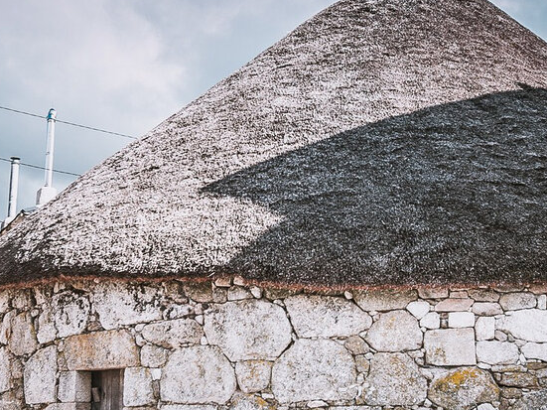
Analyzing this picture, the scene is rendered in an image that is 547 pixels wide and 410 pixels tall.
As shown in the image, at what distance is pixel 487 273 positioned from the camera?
16.3 ft

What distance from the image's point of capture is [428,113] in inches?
272

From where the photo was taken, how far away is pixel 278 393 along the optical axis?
201 inches

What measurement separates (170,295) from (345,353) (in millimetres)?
1415

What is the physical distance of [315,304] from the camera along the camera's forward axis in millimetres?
5214

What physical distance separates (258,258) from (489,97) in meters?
3.45

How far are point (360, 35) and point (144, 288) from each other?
4.50m

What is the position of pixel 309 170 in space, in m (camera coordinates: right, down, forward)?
(0.31, -0.29, 6.13)

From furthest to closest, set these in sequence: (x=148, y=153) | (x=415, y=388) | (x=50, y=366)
(x=148, y=153)
(x=50, y=366)
(x=415, y=388)

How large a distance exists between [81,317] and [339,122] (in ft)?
9.51

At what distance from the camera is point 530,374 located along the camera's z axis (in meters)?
4.92

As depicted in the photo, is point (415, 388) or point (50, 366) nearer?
point (415, 388)

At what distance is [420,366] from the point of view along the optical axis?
4986 millimetres

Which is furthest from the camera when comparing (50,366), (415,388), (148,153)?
(148,153)

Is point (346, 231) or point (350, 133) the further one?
point (350, 133)

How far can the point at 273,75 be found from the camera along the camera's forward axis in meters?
8.05

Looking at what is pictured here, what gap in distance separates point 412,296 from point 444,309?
0.24 metres

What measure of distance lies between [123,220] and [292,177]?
1.41m

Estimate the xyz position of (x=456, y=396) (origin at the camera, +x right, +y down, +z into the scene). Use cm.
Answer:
(128, 134, 490)

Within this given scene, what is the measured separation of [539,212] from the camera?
5413 millimetres

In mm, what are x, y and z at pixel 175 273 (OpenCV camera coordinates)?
(-713, 505, 5334)

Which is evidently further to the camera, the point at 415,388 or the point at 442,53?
the point at 442,53

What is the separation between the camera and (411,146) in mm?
6339
